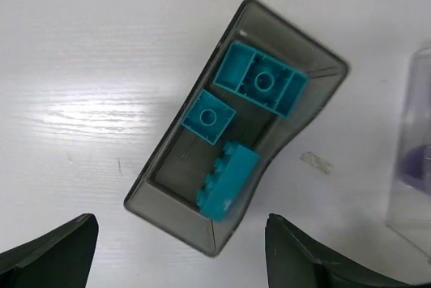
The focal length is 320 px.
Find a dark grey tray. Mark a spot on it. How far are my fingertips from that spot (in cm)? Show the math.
Where the fingertips would meet: at (170, 222), depth ≈ 14.9 cm
Dark grey tray: at (171, 193), depth ≈ 29.2 cm
Ahead = object depth − fingertip depth = 29.2 − 14.9 = 14.3 cm
Right of the fingertips ≈ -0.5 cm
Down from the fingertips ≈ -1.1 cm
Distance = √(ahead² + right² + down²) = √(14.3² + (-0.5)² + (-1.1)²) = 14.4 cm
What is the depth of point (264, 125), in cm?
27.1
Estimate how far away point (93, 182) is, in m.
0.291
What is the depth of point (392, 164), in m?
0.277
